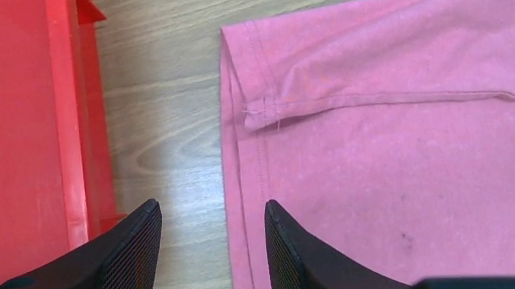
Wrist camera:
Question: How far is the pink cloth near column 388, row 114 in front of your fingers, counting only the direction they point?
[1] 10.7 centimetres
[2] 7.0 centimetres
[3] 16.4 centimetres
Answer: [1] 10.7 centimetres

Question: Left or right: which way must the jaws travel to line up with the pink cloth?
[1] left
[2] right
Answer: [2] right

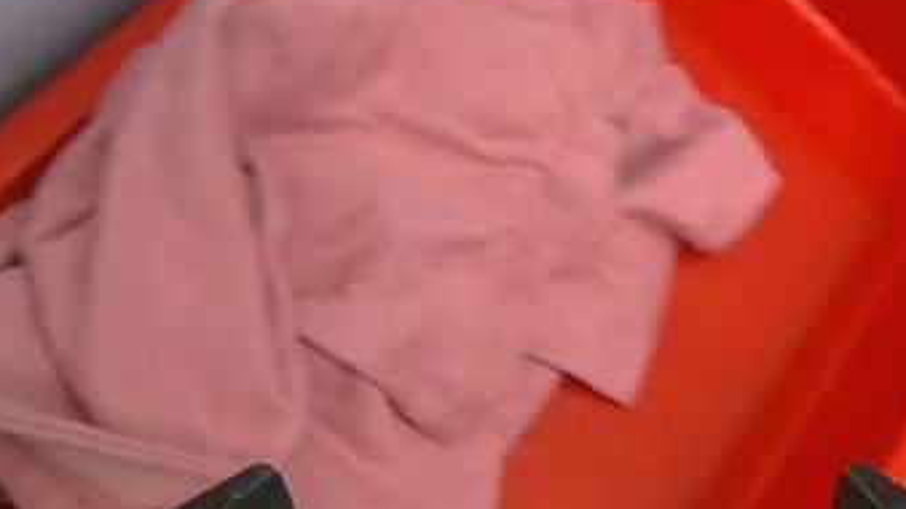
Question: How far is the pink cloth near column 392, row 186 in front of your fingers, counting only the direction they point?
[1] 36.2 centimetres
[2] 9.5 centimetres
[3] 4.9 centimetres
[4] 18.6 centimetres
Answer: [4] 18.6 centimetres

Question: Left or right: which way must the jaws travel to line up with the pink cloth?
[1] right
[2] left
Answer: [2] left

